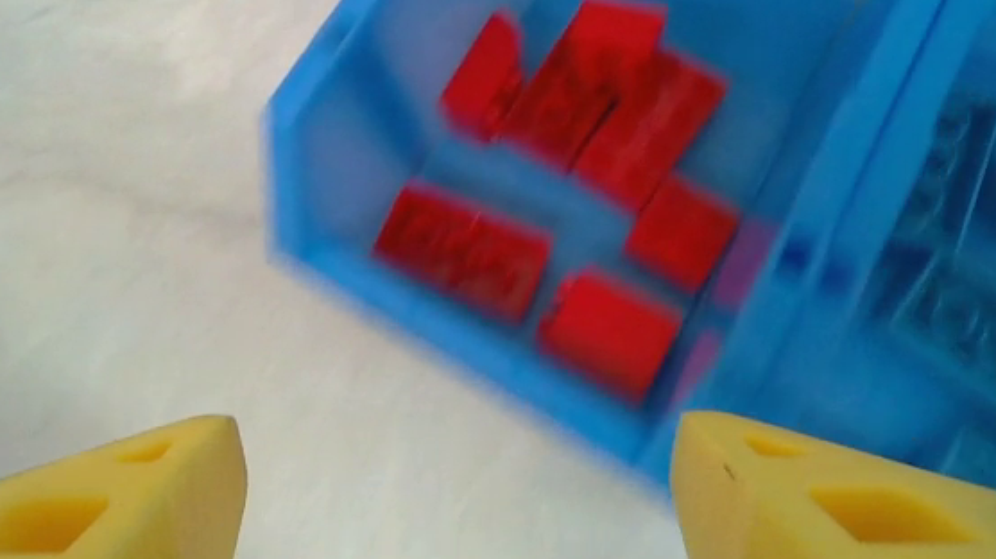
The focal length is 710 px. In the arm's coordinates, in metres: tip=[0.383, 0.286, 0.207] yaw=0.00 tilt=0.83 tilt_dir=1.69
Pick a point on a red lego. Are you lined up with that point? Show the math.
Red lego: pixel (606, 330)
Spot straight below the gripper: (517, 453)
Gap right in the picture: about 0.034 m
Gap up in the picture: about 0.040 m
Picture right, in the arm's axes = (cos(yaw), sin(yaw)) = (cos(0.00), sin(0.00)) = (1.000, 0.000)
Picture up, in the arm's axes = (-sin(yaw), cos(yaw)) = (0.000, 1.000)
Move = gap right * picture right + gap up * picture up = 0.034 * (1.000, 0.000) + 0.040 * (0.000, 1.000) = (0.034, 0.040) m
Target = tip + move = (0.383, 0.286) + (0.034, 0.040) = (0.417, 0.326) m
Length of the move = sqrt(0.034^2 + 0.040^2) = 0.052 m
Lined up (within 0.02 m)? 0.052 >= 0.02, so no
